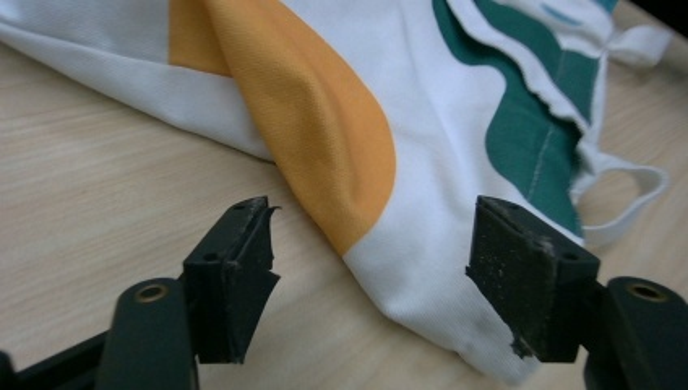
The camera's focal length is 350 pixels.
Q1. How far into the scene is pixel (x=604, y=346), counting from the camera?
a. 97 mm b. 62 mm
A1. b

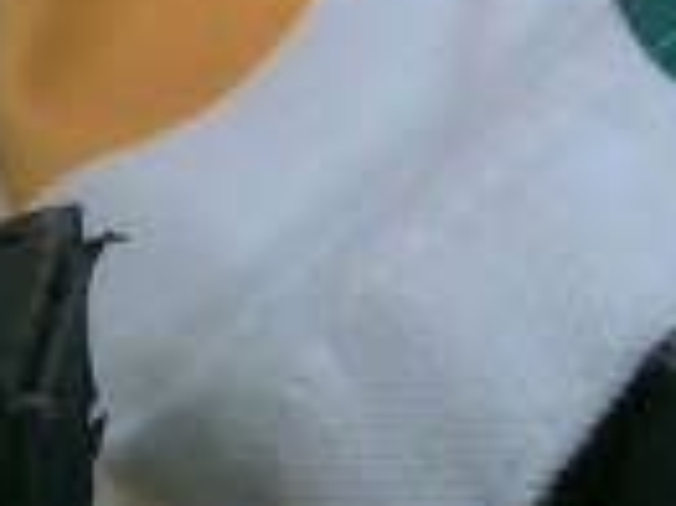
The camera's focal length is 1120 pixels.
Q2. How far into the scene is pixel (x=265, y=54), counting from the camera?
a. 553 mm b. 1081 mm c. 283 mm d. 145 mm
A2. d

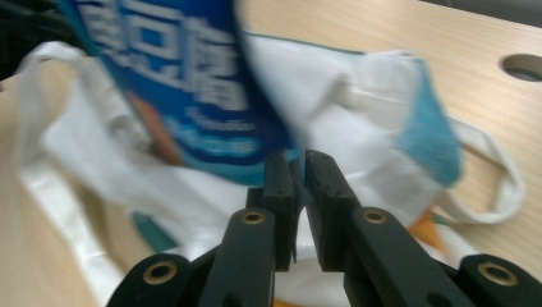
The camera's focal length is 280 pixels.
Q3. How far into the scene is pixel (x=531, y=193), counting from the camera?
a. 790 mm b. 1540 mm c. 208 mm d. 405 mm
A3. c

